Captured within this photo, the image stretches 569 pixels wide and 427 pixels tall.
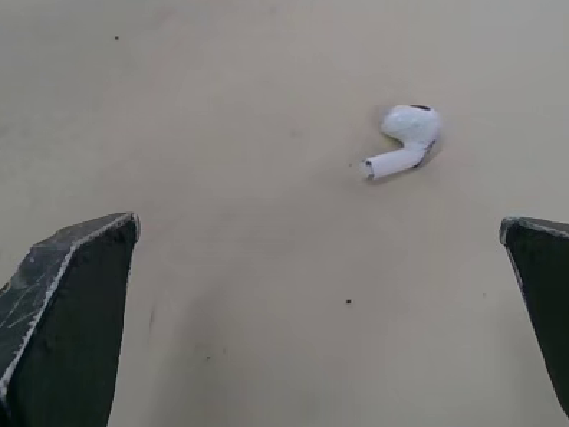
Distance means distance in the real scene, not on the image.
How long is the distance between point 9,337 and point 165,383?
0.053 meters

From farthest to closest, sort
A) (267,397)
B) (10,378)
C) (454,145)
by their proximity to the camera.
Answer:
(454,145) → (267,397) → (10,378)

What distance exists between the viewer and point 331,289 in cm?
12.8

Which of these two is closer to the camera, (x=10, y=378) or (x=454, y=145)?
(x=10, y=378)

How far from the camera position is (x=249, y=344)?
119 millimetres

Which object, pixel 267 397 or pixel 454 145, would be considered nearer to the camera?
pixel 267 397

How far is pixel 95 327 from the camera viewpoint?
81 millimetres

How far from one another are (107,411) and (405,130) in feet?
0.341

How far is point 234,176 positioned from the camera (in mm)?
142

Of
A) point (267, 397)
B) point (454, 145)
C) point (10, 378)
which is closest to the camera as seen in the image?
point (10, 378)

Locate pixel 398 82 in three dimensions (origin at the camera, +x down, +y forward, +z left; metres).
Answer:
(-0.040, 0.168, -0.035)

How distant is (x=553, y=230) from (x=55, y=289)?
7.1 centimetres

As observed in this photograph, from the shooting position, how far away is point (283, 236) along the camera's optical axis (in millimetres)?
134

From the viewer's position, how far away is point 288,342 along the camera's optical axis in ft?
0.393

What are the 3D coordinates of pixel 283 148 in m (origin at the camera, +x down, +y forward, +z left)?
(-0.017, 0.149, 0.000)

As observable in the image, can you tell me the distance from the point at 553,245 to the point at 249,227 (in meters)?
0.069

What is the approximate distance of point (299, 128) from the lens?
0.153 meters

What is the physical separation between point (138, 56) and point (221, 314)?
8.2cm

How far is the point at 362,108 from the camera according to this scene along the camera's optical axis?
0.160m

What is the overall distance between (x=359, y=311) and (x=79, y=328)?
6.7cm

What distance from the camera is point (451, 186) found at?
149mm

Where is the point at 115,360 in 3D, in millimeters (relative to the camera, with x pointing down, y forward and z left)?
(23, 89, 26)
